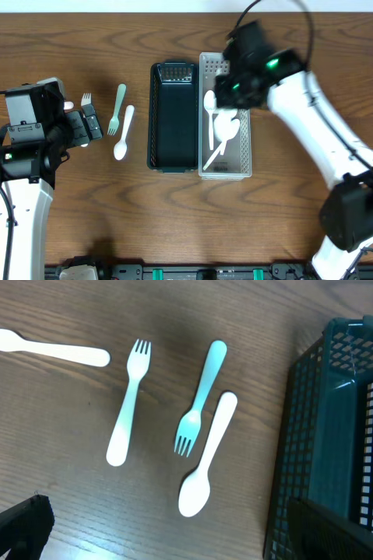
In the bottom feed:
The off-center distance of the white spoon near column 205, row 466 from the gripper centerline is 5 cm right.
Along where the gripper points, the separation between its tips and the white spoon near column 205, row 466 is 18 cm.
